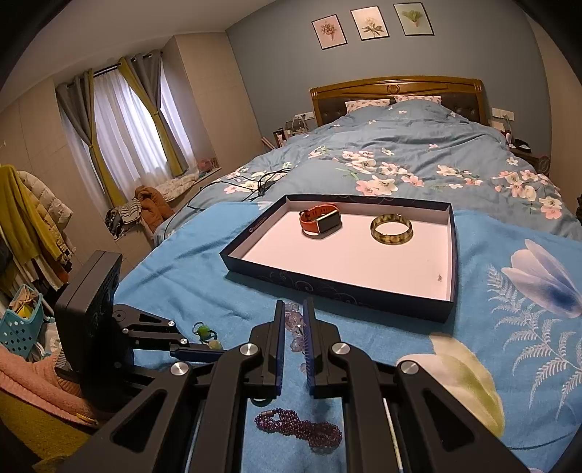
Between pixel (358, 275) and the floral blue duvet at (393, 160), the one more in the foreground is pixel (358, 275).
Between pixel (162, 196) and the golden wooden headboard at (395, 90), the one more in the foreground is the golden wooden headboard at (395, 90).
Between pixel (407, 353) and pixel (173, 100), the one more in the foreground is pixel (407, 353).
